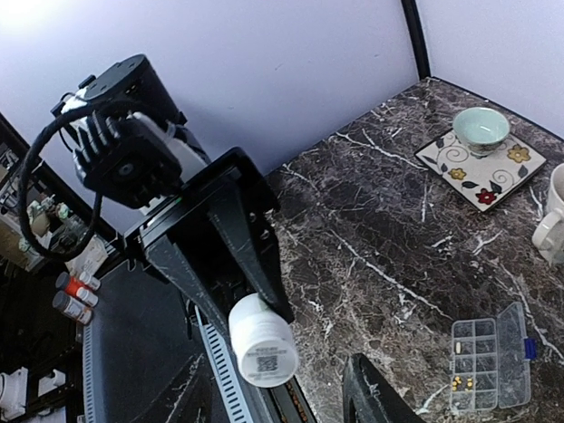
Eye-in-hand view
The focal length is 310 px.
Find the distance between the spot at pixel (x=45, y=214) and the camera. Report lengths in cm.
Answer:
99.6
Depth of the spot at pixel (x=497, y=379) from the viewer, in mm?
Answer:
302
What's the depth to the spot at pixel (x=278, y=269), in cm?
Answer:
19.1
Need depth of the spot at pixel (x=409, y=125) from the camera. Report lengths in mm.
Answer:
686
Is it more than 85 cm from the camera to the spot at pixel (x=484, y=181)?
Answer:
Nope
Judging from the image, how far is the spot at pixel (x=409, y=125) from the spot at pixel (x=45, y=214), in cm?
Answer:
130.8
